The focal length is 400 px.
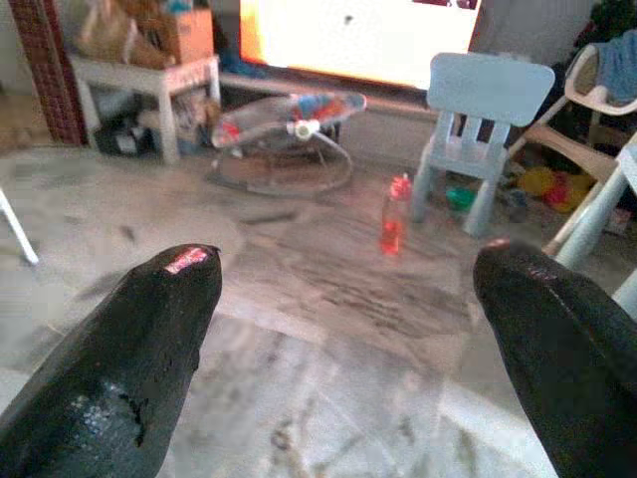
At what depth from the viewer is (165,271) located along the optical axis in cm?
7.8

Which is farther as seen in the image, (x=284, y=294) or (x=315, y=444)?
(x=284, y=294)

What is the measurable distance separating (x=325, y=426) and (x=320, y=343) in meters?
0.223

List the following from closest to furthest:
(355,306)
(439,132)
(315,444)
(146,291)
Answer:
(146,291) < (315,444) < (355,306) < (439,132)

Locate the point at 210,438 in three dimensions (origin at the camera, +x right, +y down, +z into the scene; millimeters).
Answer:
(-223, 421, 824)

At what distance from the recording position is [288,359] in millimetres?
994

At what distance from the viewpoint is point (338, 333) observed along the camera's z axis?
107.7cm

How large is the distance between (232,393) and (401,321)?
0.496 metres

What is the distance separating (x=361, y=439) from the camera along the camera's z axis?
846 millimetres

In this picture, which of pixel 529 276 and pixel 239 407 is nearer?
pixel 529 276

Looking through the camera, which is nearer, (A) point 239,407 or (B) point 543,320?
(B) point 543,320

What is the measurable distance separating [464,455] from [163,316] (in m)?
0.947

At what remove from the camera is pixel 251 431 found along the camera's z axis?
0.842m

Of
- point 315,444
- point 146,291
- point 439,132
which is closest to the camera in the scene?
point 146,291

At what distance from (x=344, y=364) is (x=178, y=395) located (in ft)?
3.160

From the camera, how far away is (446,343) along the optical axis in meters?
1.077

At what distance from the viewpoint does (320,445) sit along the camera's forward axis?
83.1cm

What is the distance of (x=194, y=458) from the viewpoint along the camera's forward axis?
0.790 m

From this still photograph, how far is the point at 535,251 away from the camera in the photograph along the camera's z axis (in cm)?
8.8

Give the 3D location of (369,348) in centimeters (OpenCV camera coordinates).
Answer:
(13.1, 29.6, 104.3)

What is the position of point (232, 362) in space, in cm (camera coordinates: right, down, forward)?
(-21.0, 31.3, 97.4)

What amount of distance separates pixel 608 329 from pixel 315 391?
935mm

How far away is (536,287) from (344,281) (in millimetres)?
1189
